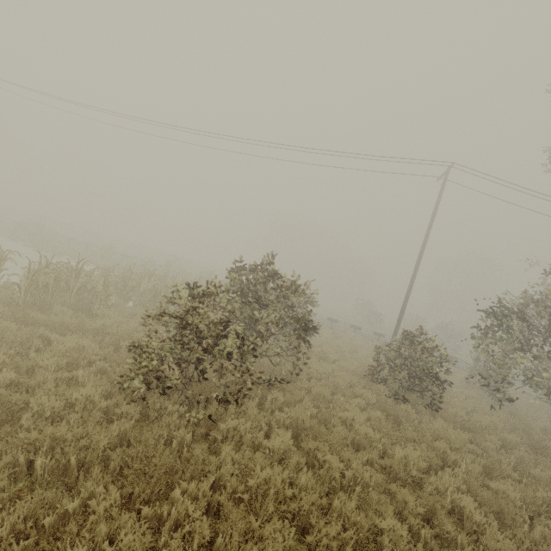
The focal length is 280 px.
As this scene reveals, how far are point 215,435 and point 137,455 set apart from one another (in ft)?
4.59

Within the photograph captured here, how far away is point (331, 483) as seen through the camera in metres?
5.08

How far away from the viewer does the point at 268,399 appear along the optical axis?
708cm

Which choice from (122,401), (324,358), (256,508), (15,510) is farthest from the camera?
(324,358)

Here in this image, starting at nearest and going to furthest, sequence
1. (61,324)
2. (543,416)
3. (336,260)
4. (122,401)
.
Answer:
1. (122,401)
2. (61,324)
3. (543,416)
4. (336,260)

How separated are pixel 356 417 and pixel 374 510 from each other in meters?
2.61

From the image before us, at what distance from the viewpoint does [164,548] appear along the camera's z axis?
304 centimetres

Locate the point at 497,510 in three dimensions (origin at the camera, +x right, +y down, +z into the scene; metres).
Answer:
(4.11, 4.35, 5.11)

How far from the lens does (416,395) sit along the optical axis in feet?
32.2

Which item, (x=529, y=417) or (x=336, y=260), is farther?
(x=336, y=260)

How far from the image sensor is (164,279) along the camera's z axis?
15602 millimetres

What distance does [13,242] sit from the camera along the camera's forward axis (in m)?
22.0

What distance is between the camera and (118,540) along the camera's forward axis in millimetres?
3029

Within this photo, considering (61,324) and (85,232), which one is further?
(85,232)

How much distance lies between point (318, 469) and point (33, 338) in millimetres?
7467

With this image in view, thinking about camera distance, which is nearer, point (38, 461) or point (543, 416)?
point (38, 461)

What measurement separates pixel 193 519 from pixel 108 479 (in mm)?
1240

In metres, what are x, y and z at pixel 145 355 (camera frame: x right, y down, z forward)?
(-2.42, 1.50, 5.14)

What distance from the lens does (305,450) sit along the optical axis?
5.37 meters

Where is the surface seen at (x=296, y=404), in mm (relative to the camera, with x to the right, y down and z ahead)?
(571, 3484, 7457)

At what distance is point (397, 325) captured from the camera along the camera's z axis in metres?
17.2
